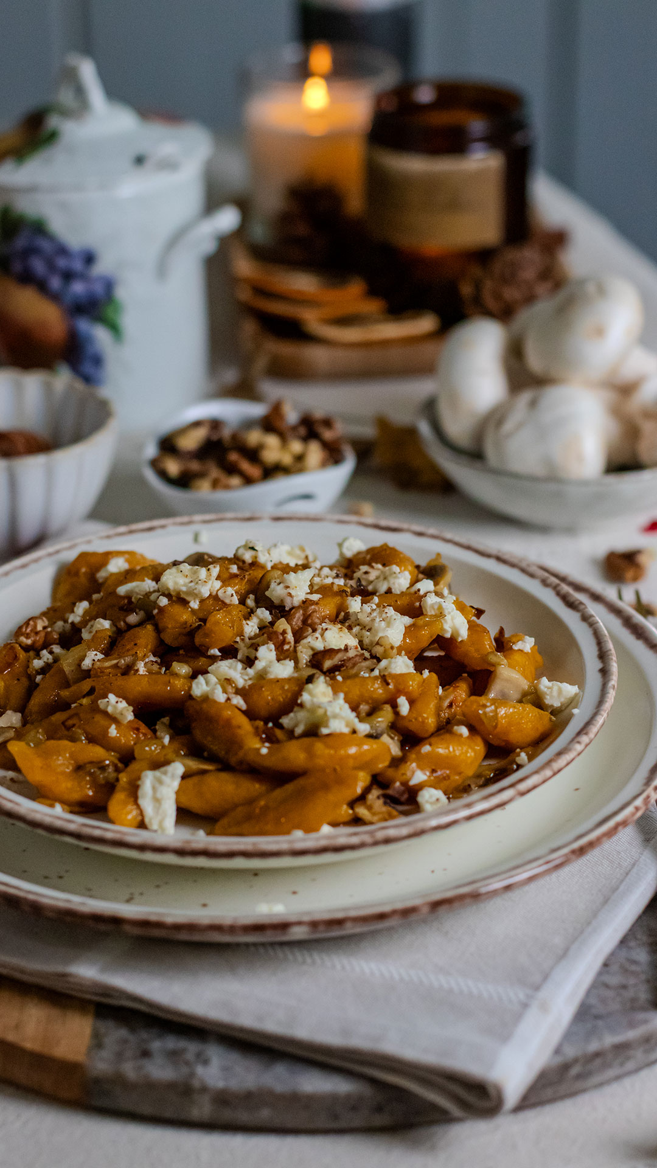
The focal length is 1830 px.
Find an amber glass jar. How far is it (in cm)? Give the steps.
Position in the image: (448, 172)
Edge pixels: (434, 275), (460, 83)
Apparent size = √((460 − 434)² + (275 − 83)²) = 194 px
True size ≈ 9.8 cm
Distance from the camera = focal length × true size ÷ apparent size = 1830 × 9.8 ÷ 194 = 92.4 cm
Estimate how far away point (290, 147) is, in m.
1.029
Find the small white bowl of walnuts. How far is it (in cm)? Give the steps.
Position in the image: (247, 458)
Edge pixels: (144, 458), (354, 458)
Apparent size = 354 − 144 = 210 px
True size ≈ 8.9 cm
Distance from the camera = focal length × true size ÷ apparent size = 1830 × 8.9 ÷ 210 = 77.6 cm
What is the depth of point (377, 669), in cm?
60.9
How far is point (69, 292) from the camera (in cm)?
85.3
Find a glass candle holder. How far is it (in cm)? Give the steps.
Position in the image: (310, 124)
Edge pixels: (256, 243), (347, 44)
Apparent size = √((347 − 256)² + (243 − 44)²) = 219 px
True size ≈ 12.5 cm
Distance from the camera = focal length × true size ÷ apparent size = 1830 × 12.5 ÷ 219 = 104.5 cm
